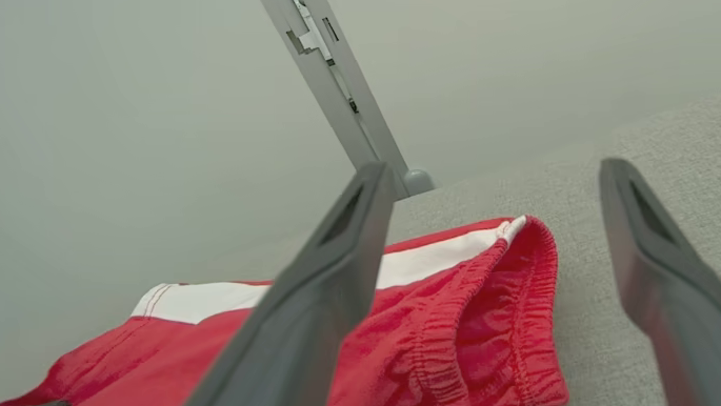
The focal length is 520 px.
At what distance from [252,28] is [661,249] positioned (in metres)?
0.734

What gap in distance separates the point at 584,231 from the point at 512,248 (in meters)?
0.079

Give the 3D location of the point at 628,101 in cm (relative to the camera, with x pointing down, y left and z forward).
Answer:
(-14.4, -38.9, 68.9)

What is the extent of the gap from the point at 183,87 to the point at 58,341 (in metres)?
0.387

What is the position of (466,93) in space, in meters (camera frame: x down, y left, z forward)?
(-0.158, -0.153, 0.731)

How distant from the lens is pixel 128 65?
2.632ft

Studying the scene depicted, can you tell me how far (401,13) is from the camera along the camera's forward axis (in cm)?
68.9

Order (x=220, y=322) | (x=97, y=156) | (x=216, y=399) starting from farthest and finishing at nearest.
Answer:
(x=97, y=156) > (x=220, y=322) > (x=216, y=399)

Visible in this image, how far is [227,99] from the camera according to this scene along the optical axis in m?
0.804

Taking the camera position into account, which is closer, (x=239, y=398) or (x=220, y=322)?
(x=239, y=398)

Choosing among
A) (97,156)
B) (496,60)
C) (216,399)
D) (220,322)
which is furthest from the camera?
(97,156)

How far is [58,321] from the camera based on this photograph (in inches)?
23.94

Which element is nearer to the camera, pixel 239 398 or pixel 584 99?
pixel 239 398

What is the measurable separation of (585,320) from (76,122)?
2.725ft

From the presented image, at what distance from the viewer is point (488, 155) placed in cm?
77.6

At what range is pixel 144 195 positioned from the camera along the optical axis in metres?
0.916

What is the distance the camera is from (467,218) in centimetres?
38.9

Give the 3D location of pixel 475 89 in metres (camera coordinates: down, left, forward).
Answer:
(-0.162, -0.164, 0.725)

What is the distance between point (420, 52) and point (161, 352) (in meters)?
0.505

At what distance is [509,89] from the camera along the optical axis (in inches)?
28.15

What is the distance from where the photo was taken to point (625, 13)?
62.6 cm

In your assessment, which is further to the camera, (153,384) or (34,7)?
(34,7)
